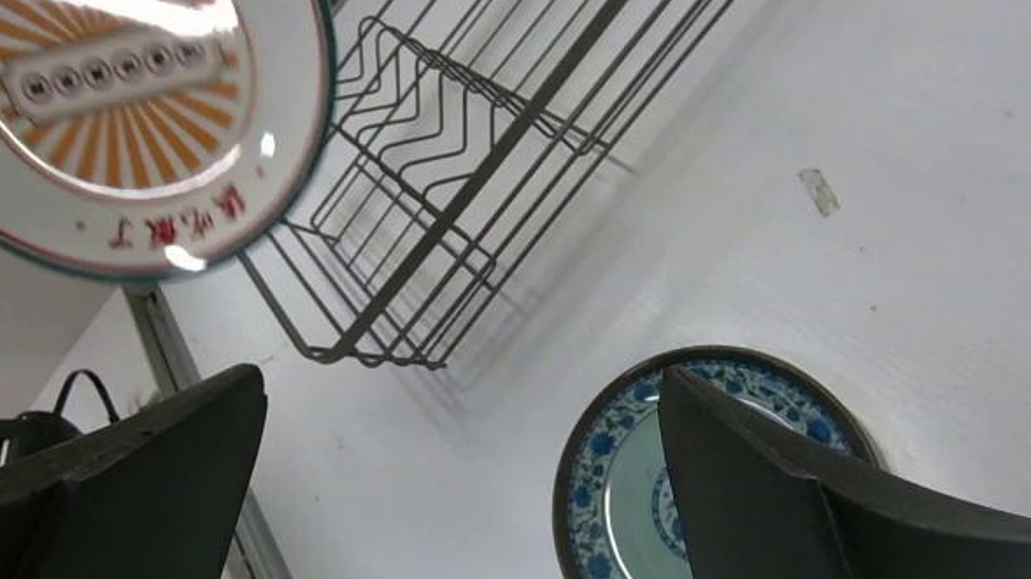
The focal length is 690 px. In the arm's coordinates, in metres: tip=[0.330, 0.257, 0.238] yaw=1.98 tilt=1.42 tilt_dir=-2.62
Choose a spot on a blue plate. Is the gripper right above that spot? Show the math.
Blue plate: pixel (619, 543)
Where the gripper would land: (751, 534)
Gap right in the image ~ -0.062 m
Gap up in the image ~ 0.002 m
Image right, in the arm's axes = (cos(yaw), sin(yaw)) = (cos(1.98), sin(1.98)) = (-0.398, 0.917)
Image up, in the arm's axes = (-sin(yaw), cos(yaw)) = (-0.917, -0.398)
Move = gap right * image right + gap up * image up = -0.062 * (-0.398, 0.917) + 0.002 * (-0.917, -0.398) = (0.023, -0.058) m
Target = tip + move = (0.330, 0.257) + (0.023, -0.058) = (0.353, 0.199) m
Distance to move = sqrt(0.023**2 + (-0.058)**2) = 0.062 m
Lined up (within 0.02 m)? 0.062 >= 0.02, so no
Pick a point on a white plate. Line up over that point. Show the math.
White plate: pixel (121, 118)
Where the gripper would land: (751, 534)
Gap right in the image ~ -0.176 m
Gap up in the image ~ 0.156 m
Image right, in the arm's axes = (cos(yaw), sin(yaw)) = (cos(1.98), sin(1.98)) = (-0.398, 0.917)
Image up, in the arm's axes = (-sin(yaw), cos(yaw)) = (-0.917, -0.398)
Move = gap right * image right + gap up * image up = -0.176 * (-0.398, 0.917) + 0.156 * (-0.917, -0.398) = (-0.073, -0.223) m
Target = tip + move = (0.330, 0.257) + (-0.073, -0.223) = (0.257, 0.034) m
Distance to move = sqrt((-0.073)**2 + (-0.223)**2) = 0.235 m
Already lined up (within 0.02 m)? 0.235 >= 0.02, so no
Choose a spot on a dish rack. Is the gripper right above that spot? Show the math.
Dish rack: pixel (502, 71)
Where the gripper would land: (751, 534)
Gap right in the image ~ -0.122 m
Gap up in the image ~ 0.348 m
Image right, in the arm's axes = (cos(yaw), sin(yaw)) = (cos(1.98), sin(1.98)) = (-0.398, 0.917)
Image up, in the arm's axes = (-sin(yaw), cos(yaw)) = (-0.917, -0.398)
Move = gap right * image right + gap up * image up = -0.122 * (-0.398, 0.917) + 0.348 * (-0.917, -0.398) = (-0.271, -0.250) m
Target = tip + move = (0.330, 0.257) + (-0.271, -0.250) = (0.059, 0.007) m
Distance to move = sqrt((-0.271)**2 + (-0.250)**2) = 0.369 m
Lined up (within 0.02 m)? 0.369 >= 0.02, so no
